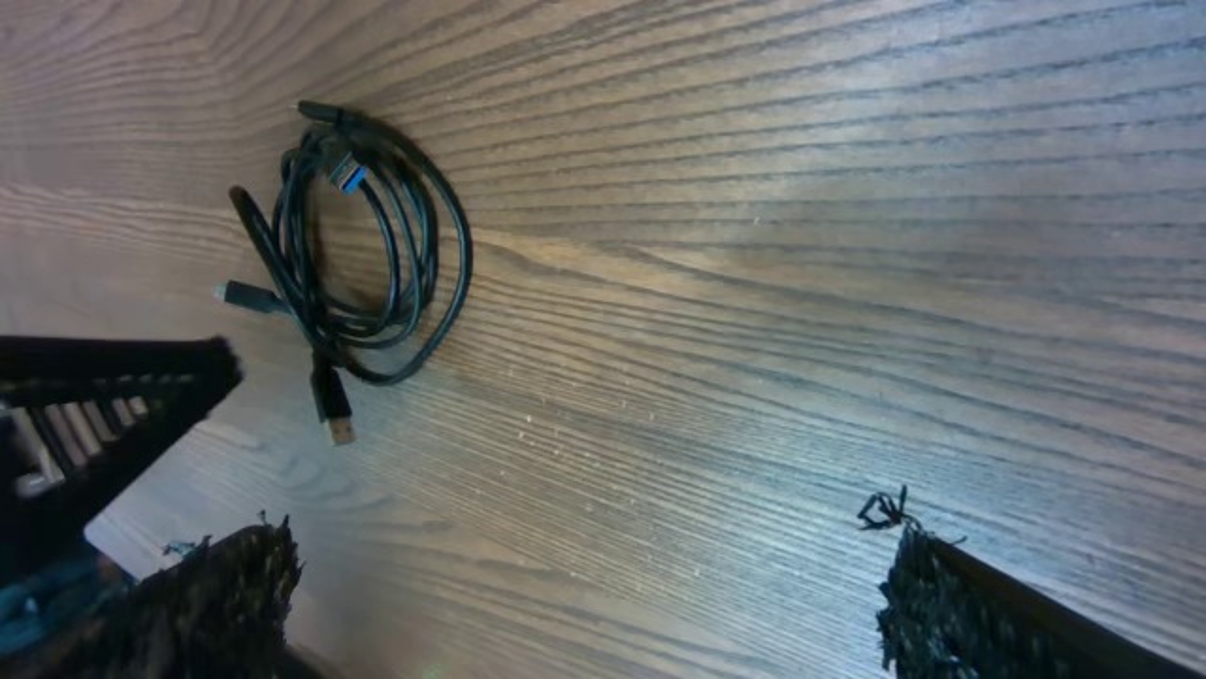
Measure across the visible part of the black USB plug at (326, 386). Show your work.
True size ~ 4.9 cm
Endpoints: (315, 353), (345, 444)
Apparent size = sqrt((345 - 315)**2 + (444 - 353)**2) = 96 px
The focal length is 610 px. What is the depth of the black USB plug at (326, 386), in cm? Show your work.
Depth = focal length * true size / apparent size = 610 * 4.9 / 96 = 31.1 cm
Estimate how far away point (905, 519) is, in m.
0.201
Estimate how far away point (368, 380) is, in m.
0.331
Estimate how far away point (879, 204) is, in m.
0.180
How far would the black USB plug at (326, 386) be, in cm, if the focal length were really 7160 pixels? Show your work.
Depth = focal length * true size / apparent size = 7160 * 4.9 / 96 = 365.5 cm
